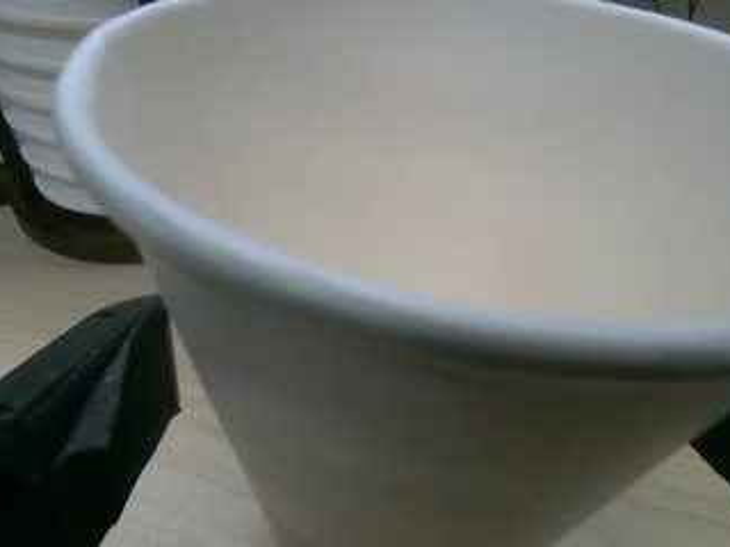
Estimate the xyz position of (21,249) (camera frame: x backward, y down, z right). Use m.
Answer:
(-0.192, -0.009, -0.133)

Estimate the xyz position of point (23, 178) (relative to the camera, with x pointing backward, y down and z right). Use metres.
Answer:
(-0.192, -0.037, -0.132)

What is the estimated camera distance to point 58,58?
14.9cm

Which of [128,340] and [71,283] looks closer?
[128,340]

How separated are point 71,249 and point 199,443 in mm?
101

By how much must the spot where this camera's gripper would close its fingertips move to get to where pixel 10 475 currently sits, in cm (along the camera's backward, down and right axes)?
(5.7, 1.6, -4.9)

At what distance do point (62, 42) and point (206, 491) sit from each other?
13.5 cm

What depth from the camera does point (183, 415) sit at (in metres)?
0.139

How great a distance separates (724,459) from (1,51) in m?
0.207

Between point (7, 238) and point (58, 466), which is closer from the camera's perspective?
point (58, 466)

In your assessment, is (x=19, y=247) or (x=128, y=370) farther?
(x=19, y=247)

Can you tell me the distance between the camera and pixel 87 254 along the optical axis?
186mm

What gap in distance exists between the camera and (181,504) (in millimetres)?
120

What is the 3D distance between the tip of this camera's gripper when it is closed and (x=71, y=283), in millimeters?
132

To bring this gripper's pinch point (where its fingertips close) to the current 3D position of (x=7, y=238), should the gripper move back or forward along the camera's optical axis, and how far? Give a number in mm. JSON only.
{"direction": "forward", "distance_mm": 85}

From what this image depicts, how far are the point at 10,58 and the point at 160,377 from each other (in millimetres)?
134

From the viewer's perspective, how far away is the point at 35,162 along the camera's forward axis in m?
0.179

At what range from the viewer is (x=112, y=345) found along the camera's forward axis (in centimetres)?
7.1

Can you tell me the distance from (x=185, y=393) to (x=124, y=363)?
7.9 centimetres

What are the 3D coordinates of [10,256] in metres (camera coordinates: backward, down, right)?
(-0.189, -0.006, -0.135)

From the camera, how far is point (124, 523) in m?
0.117

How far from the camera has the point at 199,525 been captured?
0.117 m

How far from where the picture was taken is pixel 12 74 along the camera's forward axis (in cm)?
15.7
